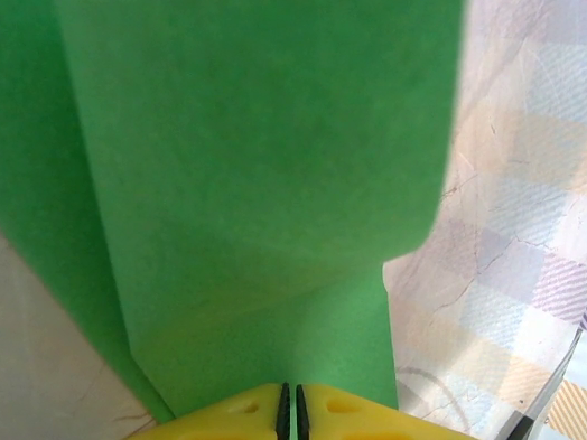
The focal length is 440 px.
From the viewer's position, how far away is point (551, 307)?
1.075ft

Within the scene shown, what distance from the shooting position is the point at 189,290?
0.232 feet

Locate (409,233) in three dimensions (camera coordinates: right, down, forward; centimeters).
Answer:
(3.0, 0.4, 11.5)

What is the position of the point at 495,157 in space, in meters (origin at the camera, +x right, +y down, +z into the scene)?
(0.064, -0.020, 0.141)

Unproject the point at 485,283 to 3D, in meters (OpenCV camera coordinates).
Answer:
(0.079, 0.026, 0.180)

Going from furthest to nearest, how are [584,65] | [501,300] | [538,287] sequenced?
[538,287] > [501,300] > [584,65]

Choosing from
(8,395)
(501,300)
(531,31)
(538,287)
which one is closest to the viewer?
(8,395)

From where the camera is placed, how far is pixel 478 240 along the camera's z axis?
0.16m

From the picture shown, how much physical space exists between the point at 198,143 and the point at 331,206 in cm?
3.4

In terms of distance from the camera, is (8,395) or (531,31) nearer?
(8,395)

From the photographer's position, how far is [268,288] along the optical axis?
84mm

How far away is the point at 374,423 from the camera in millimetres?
70

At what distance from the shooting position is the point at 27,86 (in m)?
0.05

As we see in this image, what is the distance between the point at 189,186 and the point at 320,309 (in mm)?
46

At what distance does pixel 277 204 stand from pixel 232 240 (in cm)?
1.1

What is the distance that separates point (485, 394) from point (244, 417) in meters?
0.24

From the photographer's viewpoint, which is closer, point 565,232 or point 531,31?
point 531,31

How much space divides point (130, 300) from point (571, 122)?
0.20m

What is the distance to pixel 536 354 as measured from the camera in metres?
0.35

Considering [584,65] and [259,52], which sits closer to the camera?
[259,52]

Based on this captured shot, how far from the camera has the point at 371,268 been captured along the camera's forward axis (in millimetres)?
107

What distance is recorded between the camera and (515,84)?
0.13m

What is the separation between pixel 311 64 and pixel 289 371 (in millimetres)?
63
